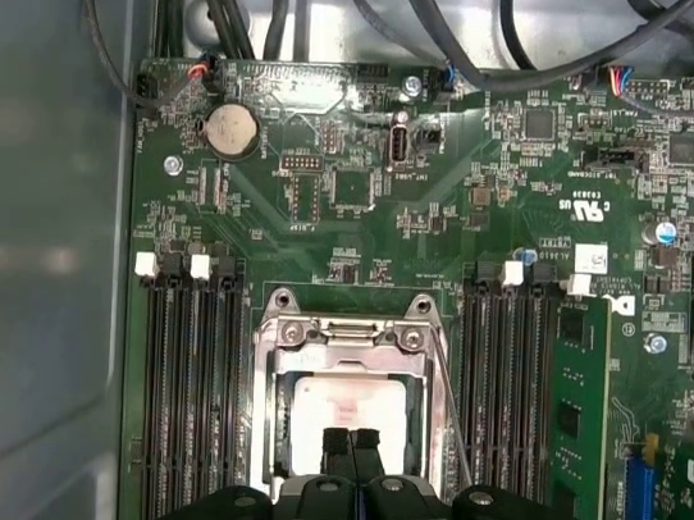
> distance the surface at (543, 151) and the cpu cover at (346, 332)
Approximately 10.7 centimeters.
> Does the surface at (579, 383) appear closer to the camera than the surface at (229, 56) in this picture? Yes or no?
Yes.
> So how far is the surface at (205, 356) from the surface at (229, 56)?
Approximately 12.5 centimeters.
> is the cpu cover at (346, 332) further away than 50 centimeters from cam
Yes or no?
No.
